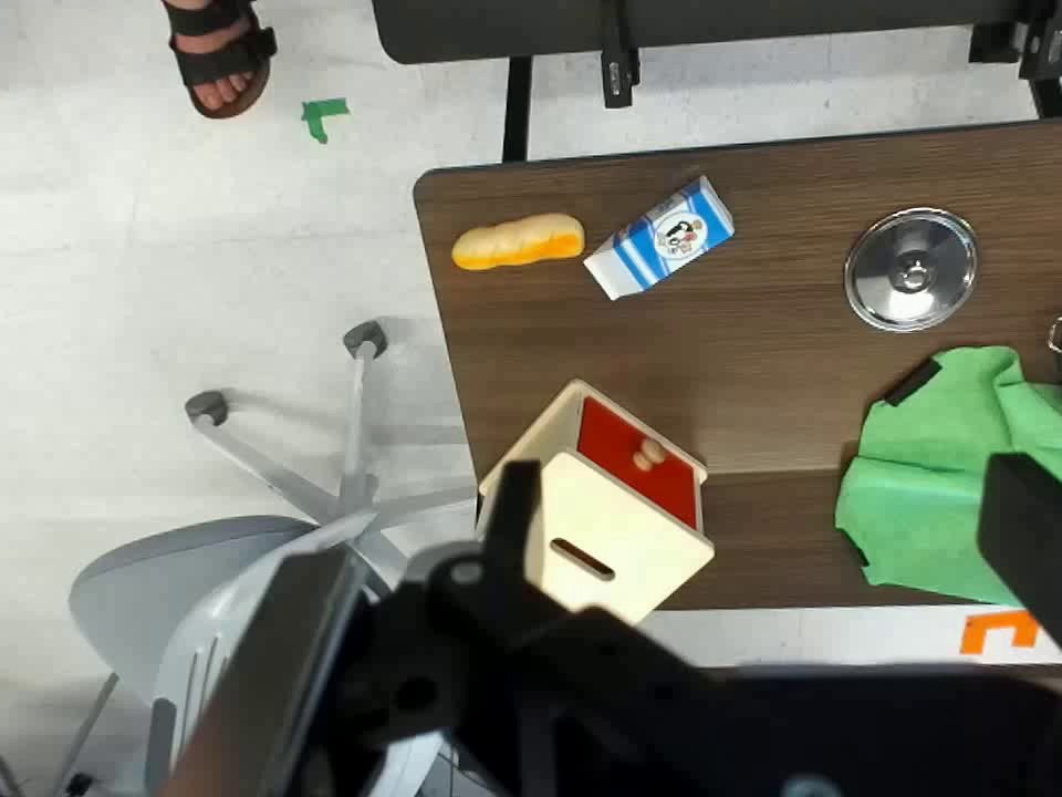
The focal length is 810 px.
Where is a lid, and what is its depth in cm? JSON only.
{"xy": [910, 269], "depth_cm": 61.0}
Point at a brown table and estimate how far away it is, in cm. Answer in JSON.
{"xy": [772, 355], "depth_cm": 65.4}
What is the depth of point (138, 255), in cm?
144.0
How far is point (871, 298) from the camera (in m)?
0.62
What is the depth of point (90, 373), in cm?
158.3
